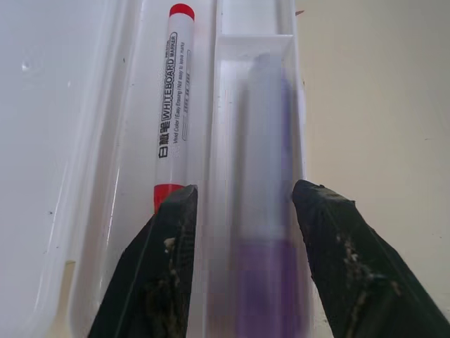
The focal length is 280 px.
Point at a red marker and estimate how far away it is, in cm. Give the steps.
Pixel: (172, 127)
Edge pixels: (161, 107), (187, 109)
Size in the image = √((187 - 161)² + (109 - 107)²) = 26 px
Actual size ≈ 1.1 cm
Depth = focal length × actual size / size in the image = 280 × 1.1 / 26 = 11.8 cm
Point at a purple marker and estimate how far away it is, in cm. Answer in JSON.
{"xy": [268, 293], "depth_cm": 9.5}
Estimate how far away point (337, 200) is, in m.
0.079
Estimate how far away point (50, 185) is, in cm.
11.4
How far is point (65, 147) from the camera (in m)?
0.121
